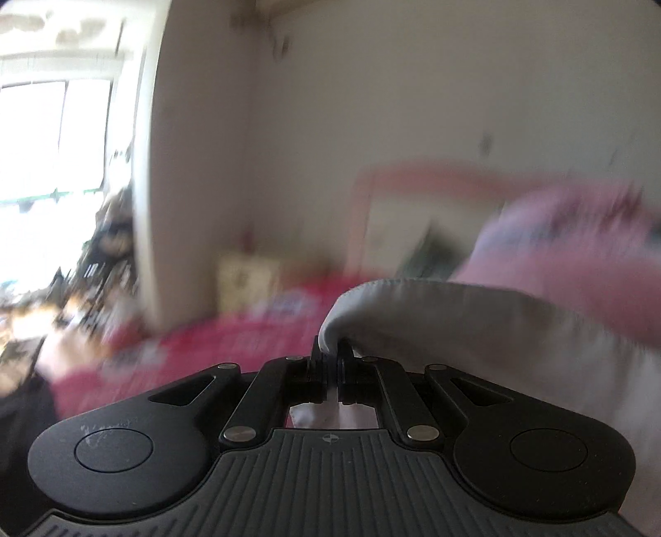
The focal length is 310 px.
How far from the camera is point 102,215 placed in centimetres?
162.8

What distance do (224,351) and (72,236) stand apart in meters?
2.727

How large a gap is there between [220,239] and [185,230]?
25.4 centimetres

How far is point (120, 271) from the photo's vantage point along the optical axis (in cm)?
168.1

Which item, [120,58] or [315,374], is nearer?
[315,374]

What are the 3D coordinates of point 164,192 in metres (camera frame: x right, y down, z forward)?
(-0.944, -0.462, 1.521)

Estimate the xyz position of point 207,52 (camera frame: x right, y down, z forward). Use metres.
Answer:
(-0.807, -1.428, 1.508)

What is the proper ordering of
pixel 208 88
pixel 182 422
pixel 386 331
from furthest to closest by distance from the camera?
pixel 208 88 > pixel 386 331 > pixel 182 422

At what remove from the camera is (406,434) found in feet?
0.201

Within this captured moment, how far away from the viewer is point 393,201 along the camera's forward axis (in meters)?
1.386

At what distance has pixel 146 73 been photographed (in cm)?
132.1

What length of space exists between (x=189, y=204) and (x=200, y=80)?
31.66 inches

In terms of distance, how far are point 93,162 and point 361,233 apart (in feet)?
9.383

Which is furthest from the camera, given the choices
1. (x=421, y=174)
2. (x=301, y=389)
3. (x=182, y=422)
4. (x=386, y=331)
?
(x=421, y=174)

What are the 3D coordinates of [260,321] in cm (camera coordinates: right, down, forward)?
(-24.5, 15.3, 102.7)

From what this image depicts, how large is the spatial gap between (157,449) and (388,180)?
145.1cm

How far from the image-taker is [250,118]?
1.875 meters

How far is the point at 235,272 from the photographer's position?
5.172 feet

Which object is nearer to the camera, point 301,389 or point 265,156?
point 301,389

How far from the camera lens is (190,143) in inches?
62.54

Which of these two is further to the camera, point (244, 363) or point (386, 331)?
point (244, 363)

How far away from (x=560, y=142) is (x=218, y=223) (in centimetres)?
188.2

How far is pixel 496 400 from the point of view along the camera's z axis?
0.249ft
